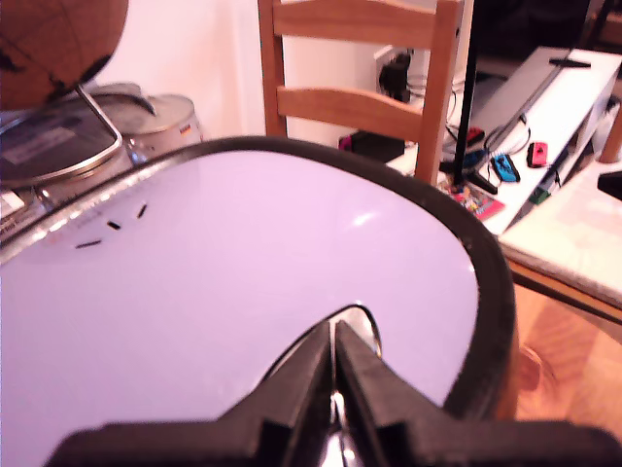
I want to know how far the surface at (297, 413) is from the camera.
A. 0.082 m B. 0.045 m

A

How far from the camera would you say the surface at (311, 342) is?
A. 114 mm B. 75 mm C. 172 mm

A

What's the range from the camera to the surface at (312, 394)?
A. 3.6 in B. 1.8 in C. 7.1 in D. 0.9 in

A

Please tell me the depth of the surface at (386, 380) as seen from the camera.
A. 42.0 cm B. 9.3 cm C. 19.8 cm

B

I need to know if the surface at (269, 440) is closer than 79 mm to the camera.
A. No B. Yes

B

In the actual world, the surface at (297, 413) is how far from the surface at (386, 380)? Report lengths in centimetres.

2.1 cm

